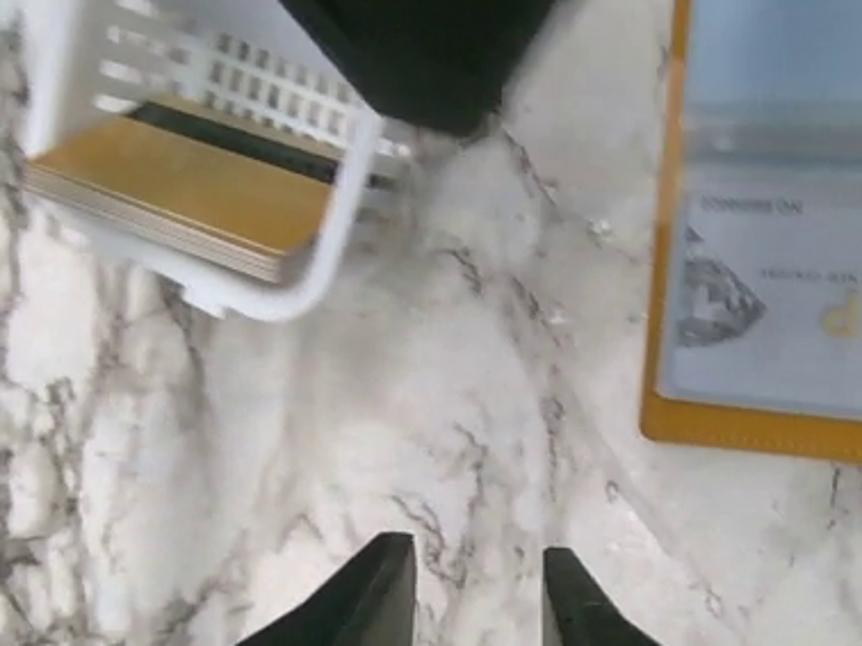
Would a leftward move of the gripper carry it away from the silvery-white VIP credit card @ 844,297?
yes
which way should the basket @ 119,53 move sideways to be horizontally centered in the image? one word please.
right
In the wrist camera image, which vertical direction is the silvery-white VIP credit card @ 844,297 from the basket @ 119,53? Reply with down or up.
down
